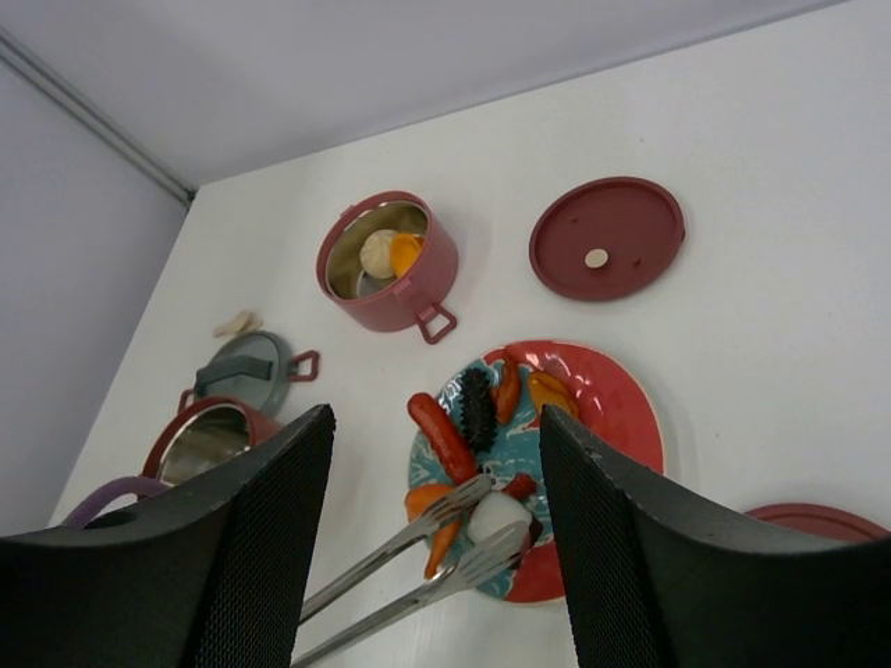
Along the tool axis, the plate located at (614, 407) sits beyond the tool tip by 154 mm.
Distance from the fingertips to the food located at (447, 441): 317 mm.
